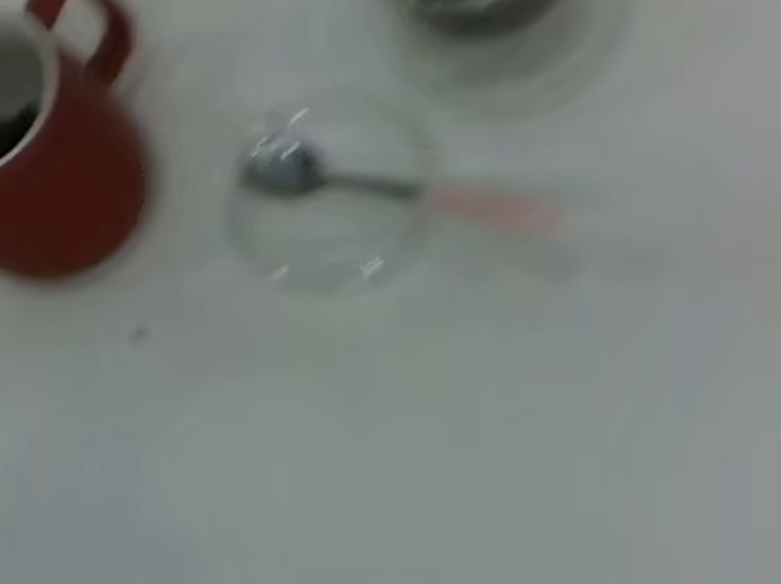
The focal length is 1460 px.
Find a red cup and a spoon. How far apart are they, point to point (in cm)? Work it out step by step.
Red cup: pixel (46, 210), depth ≈ 56.5 cm
Spoon: pixel (282, 164), depth ≈ 59.0 cm
Gap in the image plane ≈ 9.4 cm
Depth gap = 59.0 - 56.5 = 2.5 cm
Distance = √(gap in the image plane² + depth gap²) = √(9.4² + 2.5²) = 9.7 cm
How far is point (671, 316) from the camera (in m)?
0.52
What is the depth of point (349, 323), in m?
0.56
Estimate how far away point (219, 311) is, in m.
0.58
